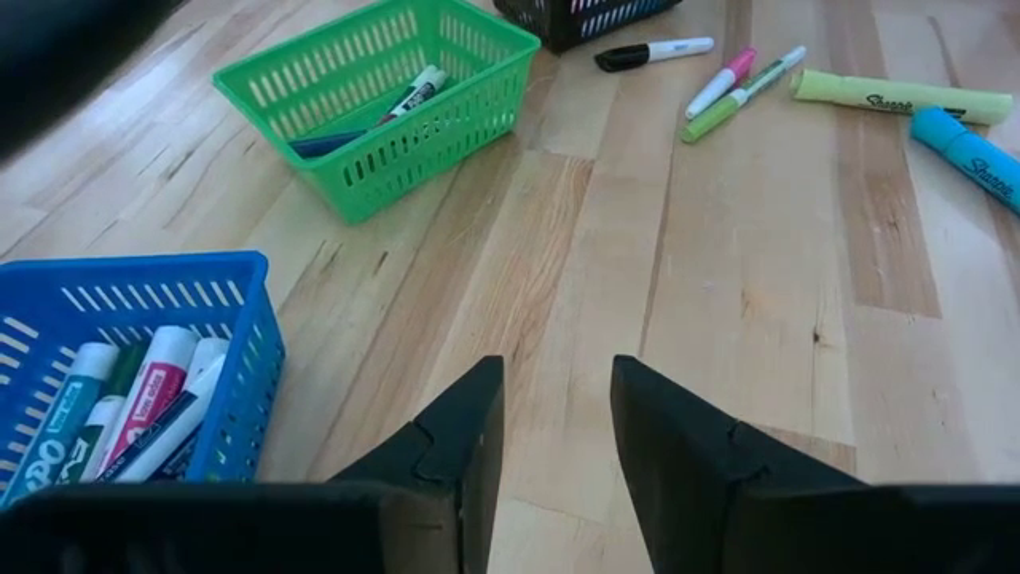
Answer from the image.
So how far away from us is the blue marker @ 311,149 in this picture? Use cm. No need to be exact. 29 cm
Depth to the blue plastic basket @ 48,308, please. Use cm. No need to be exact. 21 cm
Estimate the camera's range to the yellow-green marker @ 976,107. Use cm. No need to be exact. 31 cm
